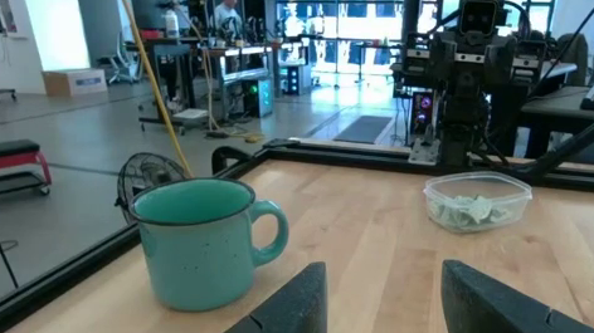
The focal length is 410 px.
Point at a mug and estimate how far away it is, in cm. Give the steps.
Position in the image: (178, 204)
Edges: (146, 258), (285, 218)
Apparent span = sqrt((285 - 146)^2 + (258 - 218)^2) = 145 px
True span ≈ 13.5 cm
Depth = focal length * true span / apparent span = 410 * 13.5 / 145 = 38.2 cm
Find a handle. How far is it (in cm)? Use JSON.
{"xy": [263, 255], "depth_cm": 42.4}
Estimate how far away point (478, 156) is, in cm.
77.4
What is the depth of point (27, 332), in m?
0.341
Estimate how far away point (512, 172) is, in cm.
72.4
